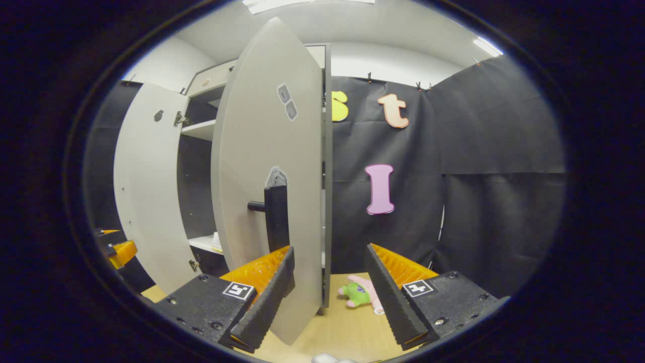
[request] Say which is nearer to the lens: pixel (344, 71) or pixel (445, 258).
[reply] pixel (445, 258)
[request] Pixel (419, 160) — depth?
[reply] ~82.9 centimeters
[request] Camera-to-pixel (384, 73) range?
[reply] ~82.2 centimeters
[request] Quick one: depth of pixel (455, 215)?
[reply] ~69.2 centimeters
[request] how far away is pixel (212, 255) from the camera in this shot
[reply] ~51.4 centimeters
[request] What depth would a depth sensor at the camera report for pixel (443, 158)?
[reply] ~76.8 centimeters
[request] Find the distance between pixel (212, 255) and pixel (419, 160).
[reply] ~121.4 centimeters
